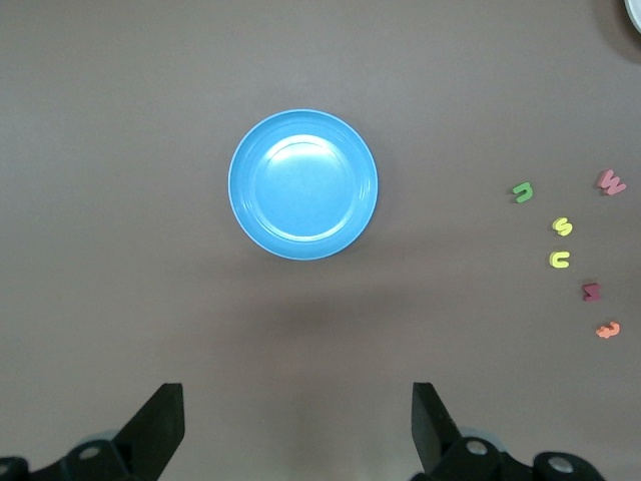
The blue plate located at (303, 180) sits 39.4 cm from the gripper's fingertips.
